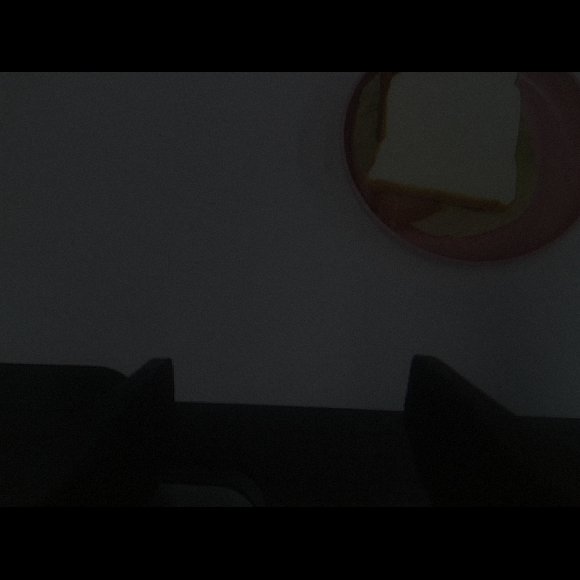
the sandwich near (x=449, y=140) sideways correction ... right by 12 centimetres
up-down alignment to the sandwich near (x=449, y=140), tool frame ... up by 4 centimetres
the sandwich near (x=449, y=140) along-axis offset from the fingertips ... 25 centimetres
